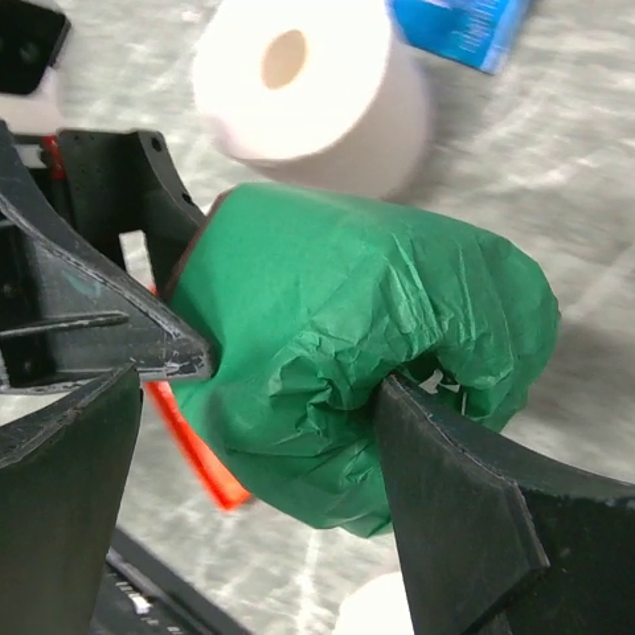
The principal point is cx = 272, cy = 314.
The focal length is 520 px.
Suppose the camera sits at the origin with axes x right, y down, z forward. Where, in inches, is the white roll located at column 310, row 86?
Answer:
(0.8, -4.5, 10.3)
